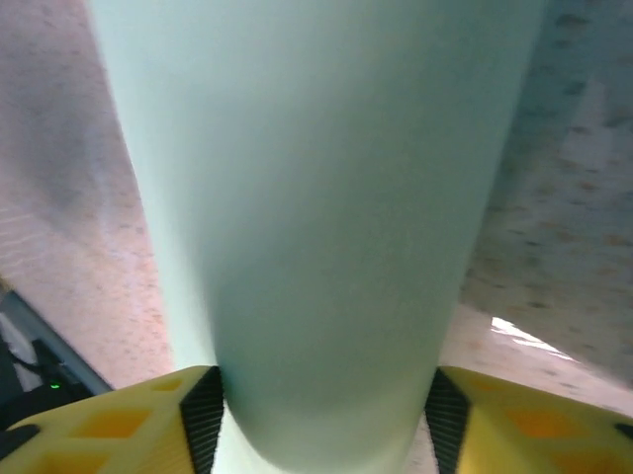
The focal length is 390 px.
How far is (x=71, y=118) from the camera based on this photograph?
22.8 centimetres

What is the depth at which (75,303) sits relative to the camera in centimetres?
34.6

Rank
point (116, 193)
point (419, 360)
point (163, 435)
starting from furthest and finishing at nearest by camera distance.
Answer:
point (116, 193) > point (419, 360) > point (163, 435)

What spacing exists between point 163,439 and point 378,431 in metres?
0.054

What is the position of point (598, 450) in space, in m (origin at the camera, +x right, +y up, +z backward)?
(0.040, -0.030, -0.055)

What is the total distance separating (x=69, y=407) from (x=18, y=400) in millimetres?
454

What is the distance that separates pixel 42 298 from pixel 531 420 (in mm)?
494

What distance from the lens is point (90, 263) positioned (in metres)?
0.286

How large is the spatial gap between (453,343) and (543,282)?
0.033 metres

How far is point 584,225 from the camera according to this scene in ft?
0.278

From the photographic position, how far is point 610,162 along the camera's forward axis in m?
0.078

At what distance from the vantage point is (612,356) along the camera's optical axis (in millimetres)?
90

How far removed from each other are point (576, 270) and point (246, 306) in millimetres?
75

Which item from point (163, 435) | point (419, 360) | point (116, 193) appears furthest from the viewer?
point (116, 193)

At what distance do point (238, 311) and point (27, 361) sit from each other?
1.877 feet

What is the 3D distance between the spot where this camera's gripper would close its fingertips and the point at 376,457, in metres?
0.028

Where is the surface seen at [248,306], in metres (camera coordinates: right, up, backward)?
(-0.014, -0.013, -0.078)

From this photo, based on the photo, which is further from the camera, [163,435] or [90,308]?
[90,308]

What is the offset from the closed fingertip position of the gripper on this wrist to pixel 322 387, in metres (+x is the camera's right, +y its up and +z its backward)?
(0.000, 0.002, 0.006)

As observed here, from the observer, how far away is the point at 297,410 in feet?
0.298

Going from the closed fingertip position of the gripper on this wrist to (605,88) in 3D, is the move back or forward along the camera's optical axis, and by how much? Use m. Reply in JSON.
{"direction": "back", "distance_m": 0.018}

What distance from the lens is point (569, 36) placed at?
0.076 metres

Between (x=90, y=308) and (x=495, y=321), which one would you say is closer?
(x=495, y=321)

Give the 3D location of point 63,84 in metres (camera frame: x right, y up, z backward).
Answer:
(-0.146, 0.090, -0.220)

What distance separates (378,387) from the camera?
88 mm

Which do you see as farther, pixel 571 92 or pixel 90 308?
pixel 90 308

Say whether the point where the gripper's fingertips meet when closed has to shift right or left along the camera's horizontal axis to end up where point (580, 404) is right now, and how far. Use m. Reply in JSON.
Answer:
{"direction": "right", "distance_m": 0.045}
